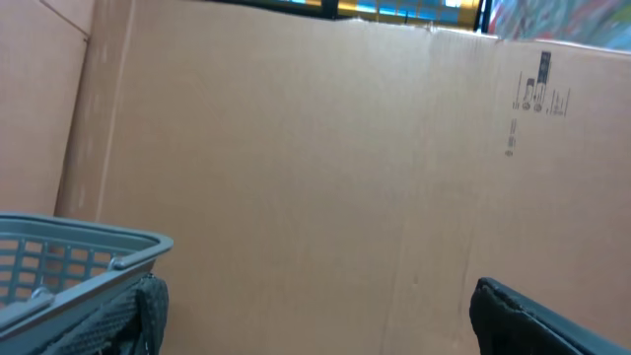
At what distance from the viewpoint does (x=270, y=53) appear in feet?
2.27

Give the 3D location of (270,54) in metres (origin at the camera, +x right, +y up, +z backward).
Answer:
(-0.099, 0.266, -0.691)

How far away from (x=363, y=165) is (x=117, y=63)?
0.60 m

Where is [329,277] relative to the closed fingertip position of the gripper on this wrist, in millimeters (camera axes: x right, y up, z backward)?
(28, -174, -574)

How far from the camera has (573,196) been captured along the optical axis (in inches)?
25.78

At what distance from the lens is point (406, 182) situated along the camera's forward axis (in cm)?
66.6

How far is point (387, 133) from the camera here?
2.198ft

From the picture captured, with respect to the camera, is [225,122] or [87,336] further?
[225,122]

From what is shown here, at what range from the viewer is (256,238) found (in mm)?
681

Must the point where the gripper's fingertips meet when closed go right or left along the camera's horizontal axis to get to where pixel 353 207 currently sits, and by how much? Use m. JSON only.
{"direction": "right", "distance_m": 0.078}

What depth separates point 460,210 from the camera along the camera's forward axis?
0.66m

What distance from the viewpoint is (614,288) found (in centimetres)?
65.0

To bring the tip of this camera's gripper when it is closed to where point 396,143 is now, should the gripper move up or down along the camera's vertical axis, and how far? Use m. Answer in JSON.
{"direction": "up", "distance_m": 0.106}

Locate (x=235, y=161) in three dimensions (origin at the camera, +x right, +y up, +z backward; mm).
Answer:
(-176, 36, -691)

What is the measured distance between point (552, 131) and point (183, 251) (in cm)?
81.9

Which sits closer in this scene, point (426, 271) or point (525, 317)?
point (525, 317)

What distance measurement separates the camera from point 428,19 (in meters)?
0.76

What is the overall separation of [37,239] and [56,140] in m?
0.32

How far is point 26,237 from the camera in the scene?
469mm

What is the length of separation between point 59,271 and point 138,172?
267 millimetres

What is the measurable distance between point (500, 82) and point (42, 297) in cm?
78.1

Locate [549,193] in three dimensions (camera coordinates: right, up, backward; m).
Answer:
(0.482, -0.032, -0.656)

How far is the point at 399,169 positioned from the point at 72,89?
0.74 metres

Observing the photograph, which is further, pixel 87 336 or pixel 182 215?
pixel 182 215

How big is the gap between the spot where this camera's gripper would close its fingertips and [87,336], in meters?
0.06
